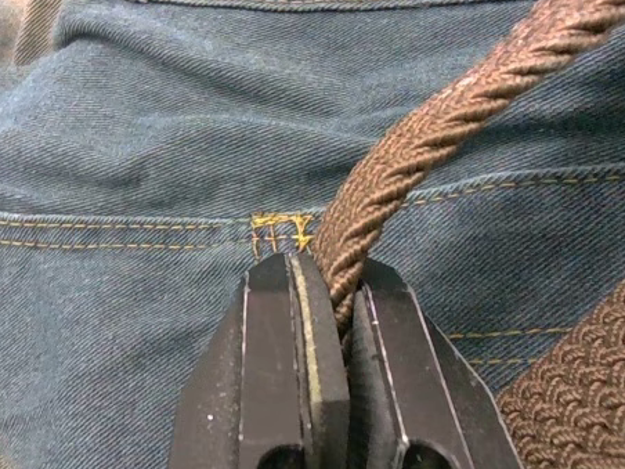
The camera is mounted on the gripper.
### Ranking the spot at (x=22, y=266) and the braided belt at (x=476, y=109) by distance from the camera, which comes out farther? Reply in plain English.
The farther one is the spot at (x=22, y=266).

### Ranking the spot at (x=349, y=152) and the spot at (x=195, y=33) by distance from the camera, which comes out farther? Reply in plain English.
The farther one is the spot at (x=195, y=33).

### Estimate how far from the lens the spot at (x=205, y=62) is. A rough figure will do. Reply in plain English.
Looks like 16 centimeters.

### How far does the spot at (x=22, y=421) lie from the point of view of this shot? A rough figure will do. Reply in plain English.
It's about 15 centimeters away.

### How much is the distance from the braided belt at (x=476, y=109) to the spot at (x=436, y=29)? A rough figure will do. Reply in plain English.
They're about 9 centimeters apart.

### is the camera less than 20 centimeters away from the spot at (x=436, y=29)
Yes.

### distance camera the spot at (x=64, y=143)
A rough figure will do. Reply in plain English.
Roughly 17 centimeters.

